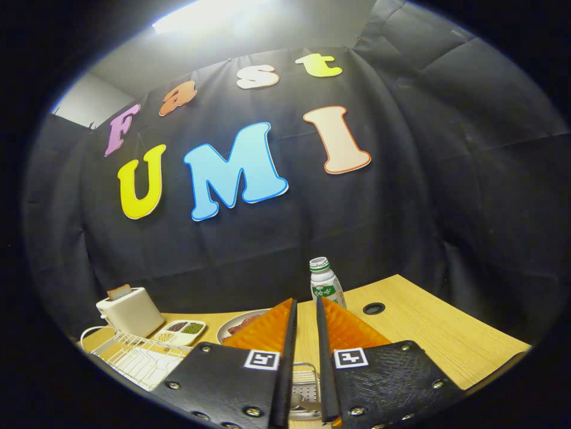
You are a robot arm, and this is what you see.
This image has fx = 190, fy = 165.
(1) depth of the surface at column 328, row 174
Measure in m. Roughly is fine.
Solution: 0.60 m
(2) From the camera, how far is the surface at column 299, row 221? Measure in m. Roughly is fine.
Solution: 0.60 m
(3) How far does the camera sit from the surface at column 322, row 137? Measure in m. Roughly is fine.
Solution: 0.61 m
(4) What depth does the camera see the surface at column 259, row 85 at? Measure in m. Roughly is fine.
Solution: 0.66 m
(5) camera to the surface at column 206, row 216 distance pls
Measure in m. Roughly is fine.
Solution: 0.64 m
